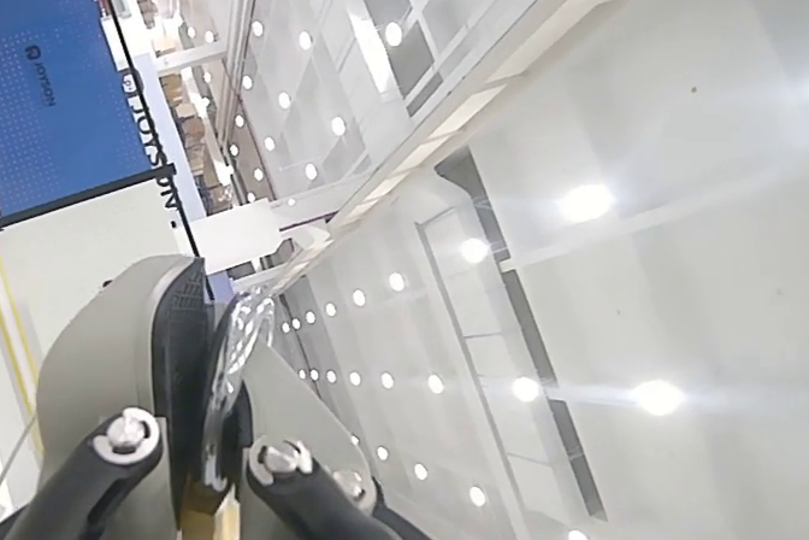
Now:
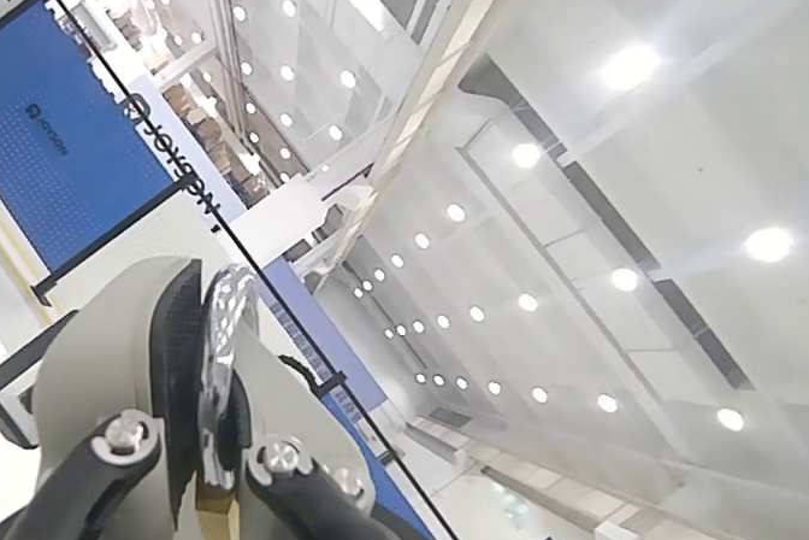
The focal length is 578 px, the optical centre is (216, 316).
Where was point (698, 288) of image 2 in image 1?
[585, 416]
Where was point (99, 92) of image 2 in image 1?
[103, 55]
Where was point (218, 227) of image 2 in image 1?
[177, 223]
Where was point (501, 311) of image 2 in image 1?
[409, 384]
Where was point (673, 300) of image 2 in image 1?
[560, 420]
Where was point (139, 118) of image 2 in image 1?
[133, 93]
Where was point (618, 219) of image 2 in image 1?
[536, 334]
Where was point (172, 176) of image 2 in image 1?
[151, 163]
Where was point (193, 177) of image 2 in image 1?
[169, 170]
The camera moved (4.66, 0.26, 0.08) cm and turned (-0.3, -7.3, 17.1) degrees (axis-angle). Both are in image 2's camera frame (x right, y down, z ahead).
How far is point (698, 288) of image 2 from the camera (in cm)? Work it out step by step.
Match in image 1: (585, 416)
Lens distortion: too large to triangulate
Depth ≈ 447.3 cm
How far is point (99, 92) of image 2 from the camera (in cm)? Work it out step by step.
Match in image 1: (103, 55)
Lens distortion: small
With the camera's turn undone = (103, 55) rotated by (0.3, 7.3, -17.1) degrees = (107, 91)
Shift in x = 107 − 99 = 8 px, too small to triangulate
Depth ≈ 325.3 cm
